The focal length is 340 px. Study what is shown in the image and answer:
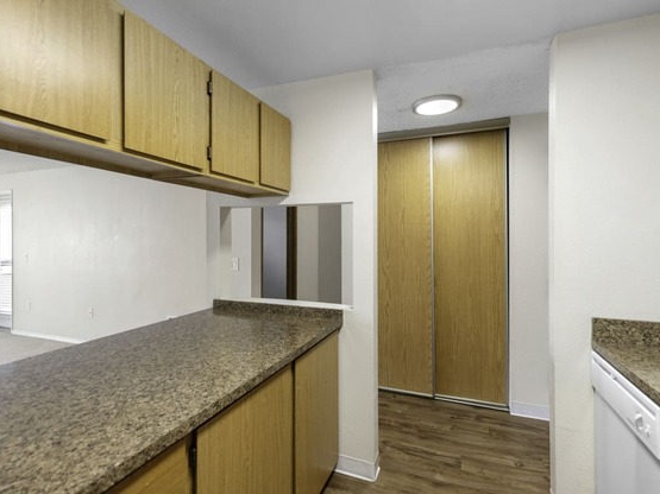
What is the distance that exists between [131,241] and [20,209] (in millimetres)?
2515

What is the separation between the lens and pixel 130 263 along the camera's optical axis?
420 cm

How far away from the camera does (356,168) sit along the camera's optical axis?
2056mm

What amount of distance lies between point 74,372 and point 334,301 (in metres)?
2.95

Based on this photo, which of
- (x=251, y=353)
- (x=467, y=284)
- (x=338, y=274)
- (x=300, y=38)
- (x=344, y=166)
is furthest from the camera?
(x=338, y=274)

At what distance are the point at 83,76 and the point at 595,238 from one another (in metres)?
2.23

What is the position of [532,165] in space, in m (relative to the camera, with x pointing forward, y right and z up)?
(2.76, 1.60, 0.65)

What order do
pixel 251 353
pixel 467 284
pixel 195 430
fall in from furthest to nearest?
1. pixel 467 284
2. pixel 251 353
3. pixel 195 430

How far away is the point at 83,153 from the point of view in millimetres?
1161

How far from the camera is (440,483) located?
1980 millimetres

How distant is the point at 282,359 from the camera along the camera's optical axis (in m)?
1.34

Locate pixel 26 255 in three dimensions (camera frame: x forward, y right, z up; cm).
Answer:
(499, -467, -14)

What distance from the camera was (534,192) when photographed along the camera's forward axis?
275 centimetres

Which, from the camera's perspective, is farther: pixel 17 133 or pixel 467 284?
pixel 467 284

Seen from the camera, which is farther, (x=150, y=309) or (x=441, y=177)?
(x=150, y=309)

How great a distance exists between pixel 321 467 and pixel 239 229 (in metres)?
2.17

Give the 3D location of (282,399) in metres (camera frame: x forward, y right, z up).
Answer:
(1.38, -0.20, -0.63)

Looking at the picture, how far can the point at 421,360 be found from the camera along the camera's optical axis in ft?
10.1

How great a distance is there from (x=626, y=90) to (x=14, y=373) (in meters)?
2.83

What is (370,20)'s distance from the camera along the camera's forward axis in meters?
1.62

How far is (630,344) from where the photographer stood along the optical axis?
1663 mm

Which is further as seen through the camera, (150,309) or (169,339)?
(150,309)

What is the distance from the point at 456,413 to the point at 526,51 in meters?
2.61
